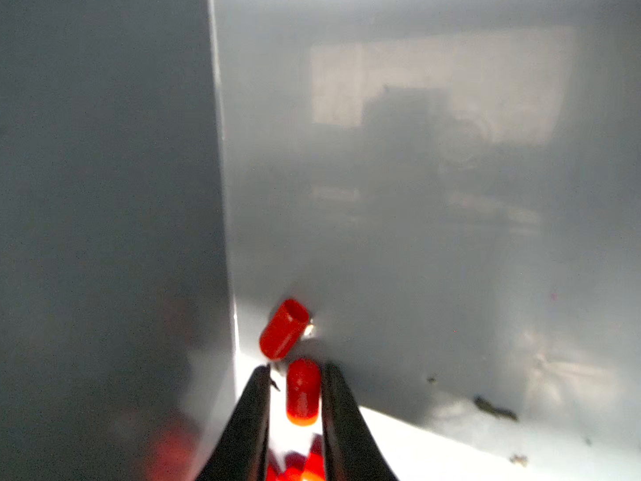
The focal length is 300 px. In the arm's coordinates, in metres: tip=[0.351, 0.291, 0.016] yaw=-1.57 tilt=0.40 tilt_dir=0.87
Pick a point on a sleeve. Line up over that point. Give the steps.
Sleeve: pixel (303, 389)
Where the gripper would land: (300, 383)
Offset right in the image ~ 0.002 m
Offset up in the image ~ 0.001 m
Image right, in the arm's axes = (cos(yaw), sin(yaw)) = (cos(-1.57), sin(-1.57)) = (0.001, -1.000)
Image up, in the arm's axes = (-sin(yaw), cos(yaw)) = (1.000, 0.001)
Move = offset right * image right + offset up * image up = 0.002 * (0.001, -1.000) + 0.001 * (1.000, 0.001) = (0.001, -0.002) m
Goal = tip + move = (0.351, 0.291) + (0.001, -0.002) = (0.352, 0.289) m
Distance to move = sqrt(0.001**2 + (-0.002)**2) = 0.002 m
Already lined up (within 0.02 m)? 0.002 < 0.02, so yes
